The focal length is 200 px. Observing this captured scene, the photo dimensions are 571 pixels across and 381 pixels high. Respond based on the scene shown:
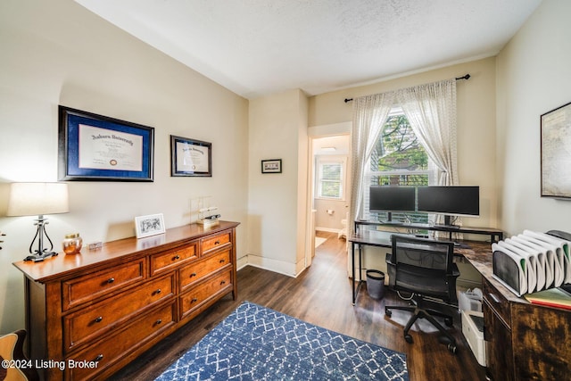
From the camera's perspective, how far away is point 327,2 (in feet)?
5.43

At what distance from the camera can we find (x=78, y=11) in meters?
1.66

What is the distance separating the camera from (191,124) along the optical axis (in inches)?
103

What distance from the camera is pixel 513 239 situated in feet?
4.66

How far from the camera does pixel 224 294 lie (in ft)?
7.82

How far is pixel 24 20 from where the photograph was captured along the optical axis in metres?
1.40

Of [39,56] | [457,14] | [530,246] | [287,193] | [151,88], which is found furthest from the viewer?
[287,193]

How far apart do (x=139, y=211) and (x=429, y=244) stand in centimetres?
291

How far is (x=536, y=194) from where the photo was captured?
169cm

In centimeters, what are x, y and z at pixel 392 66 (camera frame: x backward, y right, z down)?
(-255, 135, -157)

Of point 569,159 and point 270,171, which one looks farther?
point 270,171

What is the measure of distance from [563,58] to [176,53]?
341cm

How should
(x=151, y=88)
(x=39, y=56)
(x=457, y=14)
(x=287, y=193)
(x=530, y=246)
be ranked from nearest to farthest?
(x=530, y=246) < (x=39, y=56) < (x=457, y=14) < (x=151, y=88) < (x=287, y=193)

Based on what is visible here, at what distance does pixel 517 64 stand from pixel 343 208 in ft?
14.9

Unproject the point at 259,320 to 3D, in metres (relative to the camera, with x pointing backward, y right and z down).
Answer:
(-2.12, -0.28, 1.38)

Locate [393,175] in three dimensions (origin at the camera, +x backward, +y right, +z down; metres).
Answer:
(-2.93, 1.57, -0.22)

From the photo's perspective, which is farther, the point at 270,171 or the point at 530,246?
the point at 270,171

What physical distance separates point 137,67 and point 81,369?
254cm

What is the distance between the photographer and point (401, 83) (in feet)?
9.13

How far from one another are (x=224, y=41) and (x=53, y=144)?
5.78 ft

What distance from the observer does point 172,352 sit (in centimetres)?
174

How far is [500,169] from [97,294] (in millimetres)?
3911

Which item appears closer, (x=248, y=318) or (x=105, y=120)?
(x=105, y=120)
